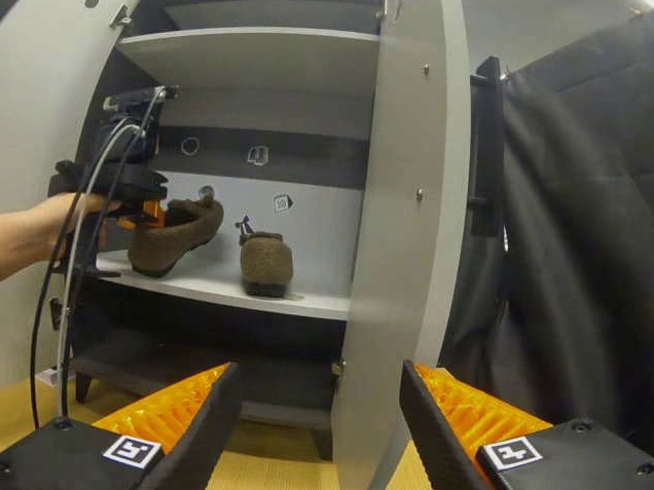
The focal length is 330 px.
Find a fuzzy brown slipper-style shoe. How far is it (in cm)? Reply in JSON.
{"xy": [264, 252], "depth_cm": 44.1}
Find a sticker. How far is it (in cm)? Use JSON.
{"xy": [511, 452], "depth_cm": 6.0}
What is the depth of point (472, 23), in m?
1.150
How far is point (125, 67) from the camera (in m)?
0.492
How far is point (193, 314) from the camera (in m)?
0.672
